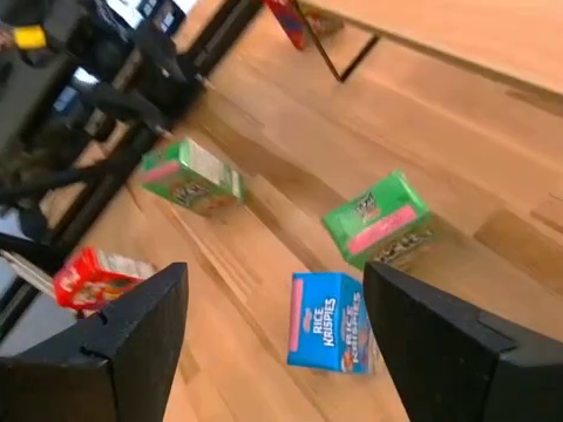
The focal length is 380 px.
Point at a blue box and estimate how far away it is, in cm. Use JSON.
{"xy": [331, 319], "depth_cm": 27.6}
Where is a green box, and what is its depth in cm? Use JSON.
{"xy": [378, 223], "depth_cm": 28.1}
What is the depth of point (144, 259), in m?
0.586
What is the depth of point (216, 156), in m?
0.574
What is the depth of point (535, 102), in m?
0.361
